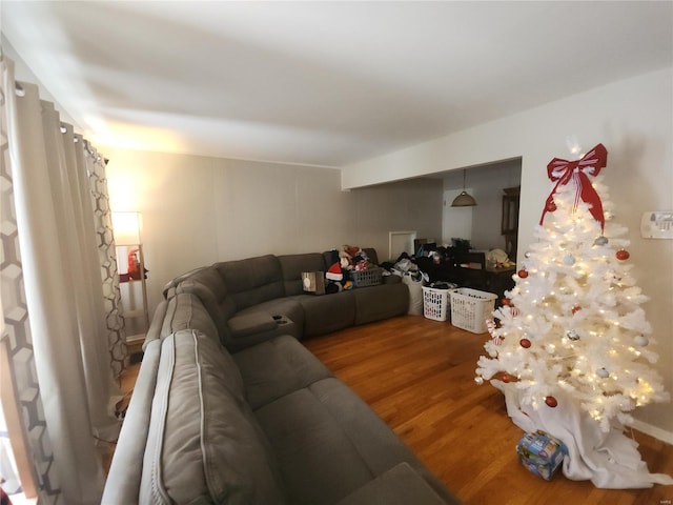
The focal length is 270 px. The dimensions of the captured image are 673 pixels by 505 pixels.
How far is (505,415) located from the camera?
1.88 m

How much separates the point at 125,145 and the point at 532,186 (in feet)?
12.8

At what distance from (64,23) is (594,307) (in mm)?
2834

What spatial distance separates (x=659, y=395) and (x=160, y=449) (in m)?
2.27

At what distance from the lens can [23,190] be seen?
1087 mm

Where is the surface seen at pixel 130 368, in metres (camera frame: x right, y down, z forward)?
(-1.94, 1.10, 2.57)

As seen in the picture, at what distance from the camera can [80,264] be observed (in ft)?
5.06

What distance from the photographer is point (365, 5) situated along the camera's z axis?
1.06m

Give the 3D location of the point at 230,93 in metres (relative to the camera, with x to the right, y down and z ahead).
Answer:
(-0.68, -1.03, 1.75)

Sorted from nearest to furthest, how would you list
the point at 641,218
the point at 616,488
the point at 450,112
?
the point at 616,488 → the point at 641,218 → the point at 450,112

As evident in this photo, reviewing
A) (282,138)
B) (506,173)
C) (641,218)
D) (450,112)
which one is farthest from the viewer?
(506,173)

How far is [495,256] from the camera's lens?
4.09 m

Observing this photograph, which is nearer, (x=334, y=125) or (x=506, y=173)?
(x=334, y=125)

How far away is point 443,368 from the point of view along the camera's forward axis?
244 centimetres

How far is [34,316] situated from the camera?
111 cm

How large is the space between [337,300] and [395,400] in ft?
4.63

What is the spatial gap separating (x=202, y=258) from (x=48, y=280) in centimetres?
226

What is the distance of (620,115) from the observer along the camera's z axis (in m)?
1.70

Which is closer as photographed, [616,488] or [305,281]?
[616,488]

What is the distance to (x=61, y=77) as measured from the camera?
5.03 feet

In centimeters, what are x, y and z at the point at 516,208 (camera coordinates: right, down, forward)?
(313, -76, 471)

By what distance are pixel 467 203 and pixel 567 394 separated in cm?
310

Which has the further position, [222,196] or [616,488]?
[222,196]
